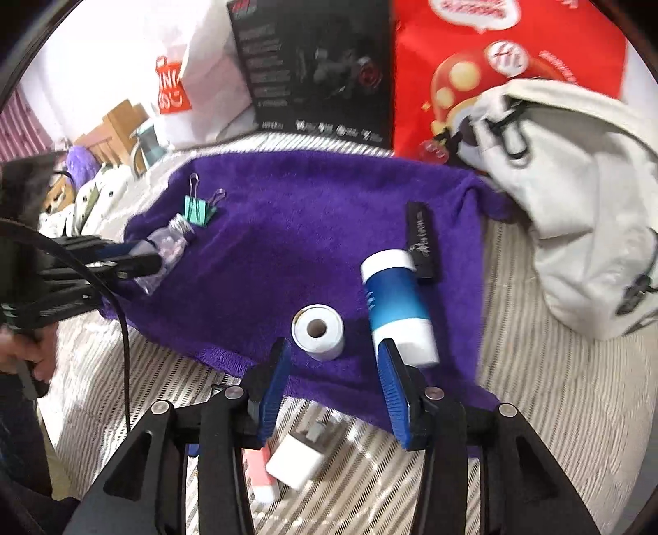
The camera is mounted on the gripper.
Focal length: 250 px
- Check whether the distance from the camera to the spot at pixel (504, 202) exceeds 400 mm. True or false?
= false
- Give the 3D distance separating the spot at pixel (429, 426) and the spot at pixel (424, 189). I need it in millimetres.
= 204
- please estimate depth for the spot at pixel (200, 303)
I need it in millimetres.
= 196
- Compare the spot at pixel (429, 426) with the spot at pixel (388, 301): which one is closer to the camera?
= spot at pixel (429, 426)
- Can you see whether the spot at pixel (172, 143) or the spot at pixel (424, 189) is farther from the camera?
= spot at pixel (172, 143)
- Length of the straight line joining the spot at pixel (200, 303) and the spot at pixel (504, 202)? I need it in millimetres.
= 294
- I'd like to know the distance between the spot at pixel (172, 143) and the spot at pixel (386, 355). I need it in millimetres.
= 480
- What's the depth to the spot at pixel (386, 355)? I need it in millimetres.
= 103
